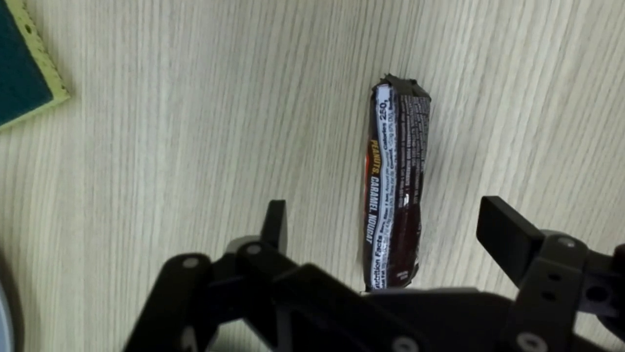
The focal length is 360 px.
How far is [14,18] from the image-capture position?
20.8 centimetres

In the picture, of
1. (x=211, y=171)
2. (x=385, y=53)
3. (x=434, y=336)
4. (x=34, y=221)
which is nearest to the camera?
(x=434, y=336)

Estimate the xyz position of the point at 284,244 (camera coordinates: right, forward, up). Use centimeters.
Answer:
(-1.2, 14.4, -2.7)

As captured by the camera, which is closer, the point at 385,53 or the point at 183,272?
the point at 183,272

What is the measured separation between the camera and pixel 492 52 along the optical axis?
196 millimetres

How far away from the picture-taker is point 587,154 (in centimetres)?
20.0

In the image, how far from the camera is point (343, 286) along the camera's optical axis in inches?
3.63

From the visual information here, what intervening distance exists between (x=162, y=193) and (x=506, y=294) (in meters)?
0.23

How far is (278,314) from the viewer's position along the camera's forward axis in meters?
0.10

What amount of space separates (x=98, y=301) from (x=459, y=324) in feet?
0.86

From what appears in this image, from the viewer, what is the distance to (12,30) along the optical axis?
206mm

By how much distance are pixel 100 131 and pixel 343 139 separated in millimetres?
157

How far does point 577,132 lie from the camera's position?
0.650ft

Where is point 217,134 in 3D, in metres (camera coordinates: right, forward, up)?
(-0.061, 0.224, 0.026)

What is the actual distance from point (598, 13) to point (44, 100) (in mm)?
319

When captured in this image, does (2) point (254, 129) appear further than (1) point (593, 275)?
Yes

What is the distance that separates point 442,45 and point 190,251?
0.20 m

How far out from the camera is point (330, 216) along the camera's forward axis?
22.6 cm

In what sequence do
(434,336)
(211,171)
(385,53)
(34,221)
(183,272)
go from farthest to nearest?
(34,221) > (211,171) > (385,53) > (183,272) > (434,336)

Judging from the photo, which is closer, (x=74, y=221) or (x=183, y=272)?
(x=183, y=272)

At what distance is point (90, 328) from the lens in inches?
10.37

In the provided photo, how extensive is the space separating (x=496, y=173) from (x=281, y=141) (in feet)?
0.42

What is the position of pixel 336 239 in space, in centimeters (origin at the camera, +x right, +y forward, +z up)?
(1.4, 22.8, -4.0)
